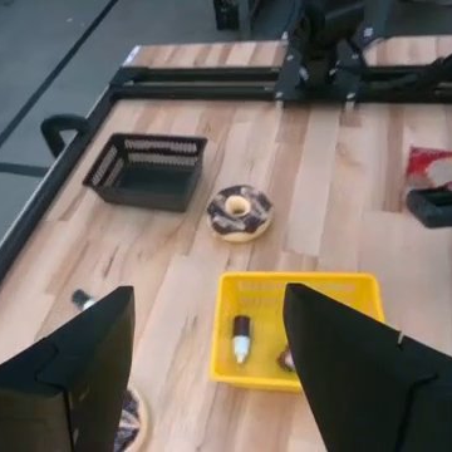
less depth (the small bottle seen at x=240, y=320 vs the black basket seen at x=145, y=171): the small bottle
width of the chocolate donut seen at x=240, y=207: 0.08 m
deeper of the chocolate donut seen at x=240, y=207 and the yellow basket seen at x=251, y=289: the chocolate donut
